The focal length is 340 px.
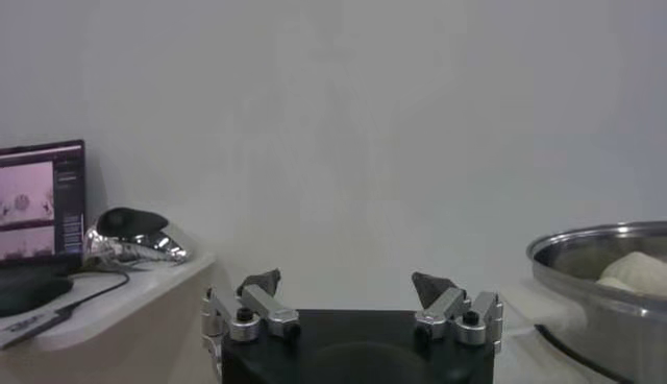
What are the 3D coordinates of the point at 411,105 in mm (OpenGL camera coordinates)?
(143, 164, -646)

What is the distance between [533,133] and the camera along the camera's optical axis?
2.049ft

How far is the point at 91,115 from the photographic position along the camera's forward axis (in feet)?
2.350

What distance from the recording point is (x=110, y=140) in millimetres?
714

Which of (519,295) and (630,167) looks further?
(630,167)

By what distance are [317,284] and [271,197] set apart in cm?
19.4

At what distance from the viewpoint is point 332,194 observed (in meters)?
0.669

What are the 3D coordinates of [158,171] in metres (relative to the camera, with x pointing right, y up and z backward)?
(-0.364, 0.045, -0.706)

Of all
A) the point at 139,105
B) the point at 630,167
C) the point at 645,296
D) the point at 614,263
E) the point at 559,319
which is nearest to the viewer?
the point at 645,296

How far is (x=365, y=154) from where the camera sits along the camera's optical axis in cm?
66.0

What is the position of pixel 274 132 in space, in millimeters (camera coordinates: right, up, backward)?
(-119, 120, -676)

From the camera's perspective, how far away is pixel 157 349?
732 mm

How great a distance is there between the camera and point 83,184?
0.691 m

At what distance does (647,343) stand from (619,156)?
498 mm

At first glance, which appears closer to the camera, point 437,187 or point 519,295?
point 519,295

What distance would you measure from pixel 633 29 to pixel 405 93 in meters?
0.399

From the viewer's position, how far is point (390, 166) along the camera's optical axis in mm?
655

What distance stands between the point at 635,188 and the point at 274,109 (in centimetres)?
67.8

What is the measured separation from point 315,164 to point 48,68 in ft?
2.000

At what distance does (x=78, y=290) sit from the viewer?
50.4 cm

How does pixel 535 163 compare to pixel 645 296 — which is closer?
pixel 645 296

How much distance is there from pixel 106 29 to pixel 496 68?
0.783m

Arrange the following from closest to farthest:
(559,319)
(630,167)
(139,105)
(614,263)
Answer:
(559,319) → (614,263) → (630,167) → (139,105)
